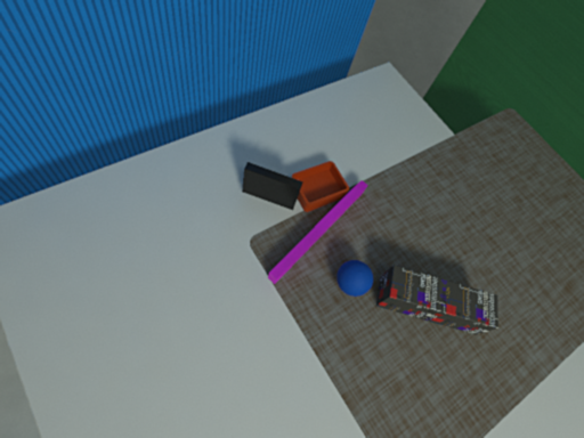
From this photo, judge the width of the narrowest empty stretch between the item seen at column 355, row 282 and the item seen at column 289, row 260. roughly 5cm
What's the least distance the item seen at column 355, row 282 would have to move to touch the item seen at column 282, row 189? roughly 11cm
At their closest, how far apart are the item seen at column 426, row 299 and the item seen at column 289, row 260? roughly 10cm
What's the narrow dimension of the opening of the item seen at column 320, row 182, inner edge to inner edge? roughly 5cm
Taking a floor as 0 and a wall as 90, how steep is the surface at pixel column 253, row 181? roughly 90°
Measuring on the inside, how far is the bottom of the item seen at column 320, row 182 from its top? roughly 2cm
